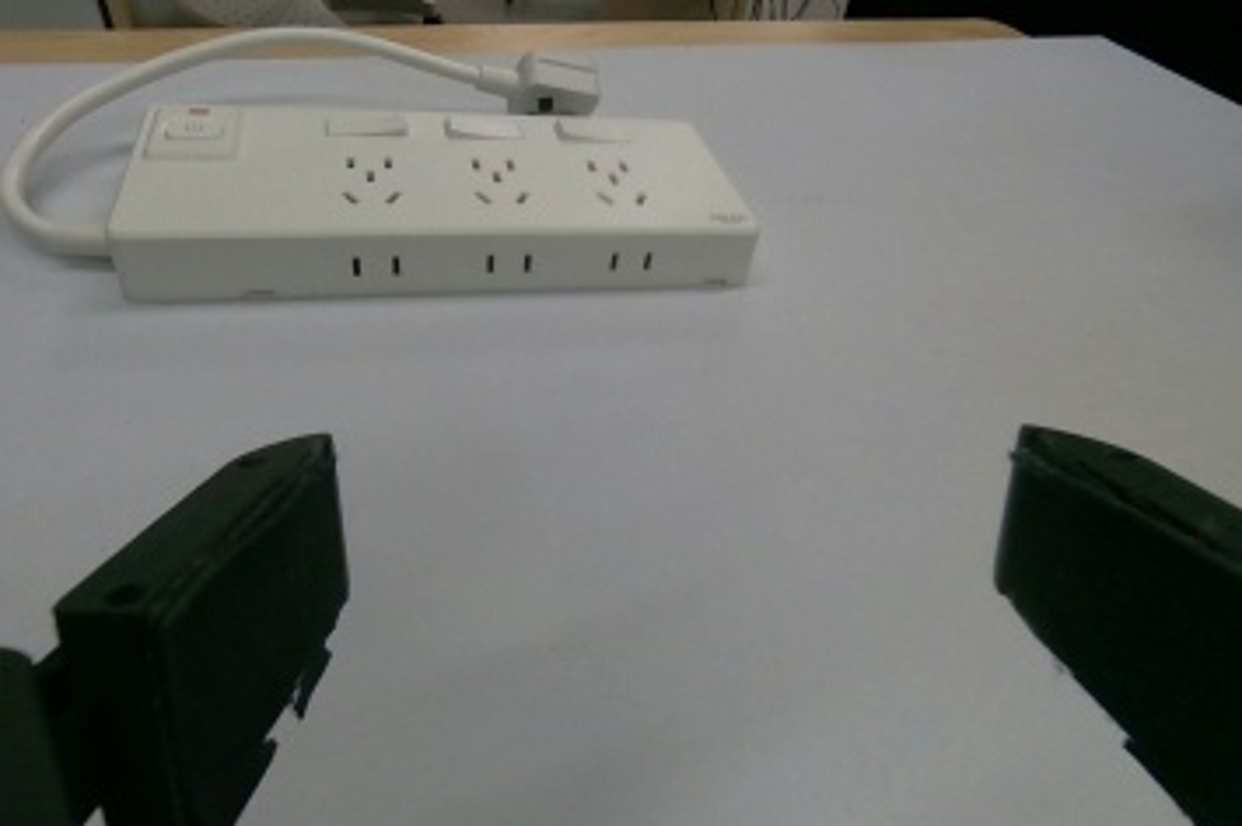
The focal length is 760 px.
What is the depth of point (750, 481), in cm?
22.3
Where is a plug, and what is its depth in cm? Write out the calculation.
Pixel: (547, 85)
Edge pixels: (477, 84), (596, 84)
Apparent size = 596 - 477 = 119 px
True size ≈ 5.2 cm
Distance = focal length · true size / apparent size = 760 · 5.2 / 119 = 33.2 cm
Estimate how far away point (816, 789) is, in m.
0.16
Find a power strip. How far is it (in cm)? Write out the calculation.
Pixel: (285, 201)
Edge pixels: (117, 203), (743, 203)
Apparent size = 743 - 117 = 626 px
True size ≈ 21.1 cm
Distance = focal length · true size / apparent size = 760 · 21.1 / 626 = 25.6 cm
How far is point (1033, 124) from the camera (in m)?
0.46
